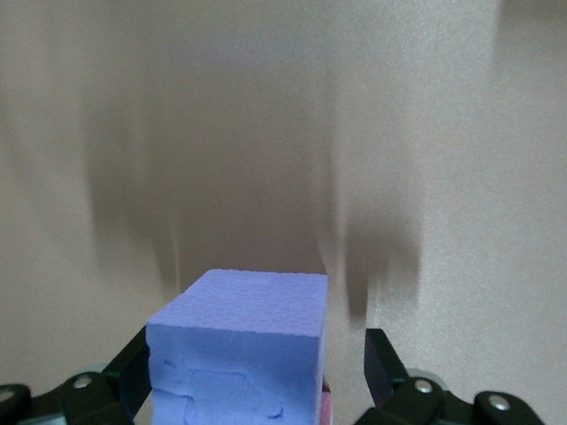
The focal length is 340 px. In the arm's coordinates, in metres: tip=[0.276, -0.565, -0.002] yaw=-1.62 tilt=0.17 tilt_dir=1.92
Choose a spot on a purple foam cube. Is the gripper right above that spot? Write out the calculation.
Purple foam cube: at (237, 351)
Going straight down, the gripper lands at: (264, 346)
Offset right in the picture: about 0.003 m
Offset up in the picture: about 0.026 m
Picture right, in the arm's axes = (cos(yaw), sin(yaw)) = (cos(-1.62), sin(-1.62)) = (-0.049, -0.999)
Picture up, in the arm's axes = (-sin(yaw), cos(yaw)) = (0.999, -0.049)
Move = offset right * picture right + offset up * picture up = 0.003 * (-0.049, -0.999) + 0.026 * (0.999, -0.049) = (0.026, -0.004) m
Target = tip + move = (0.276, -0.565) + (0.026, -0.004) = (0.302, -0.569) m
Distance to move = sqrt(0.026^2 + (-0.004)^2) = 0.026 m
Lined up (within 0.02 m)? 0.026 >= 0.02, so no
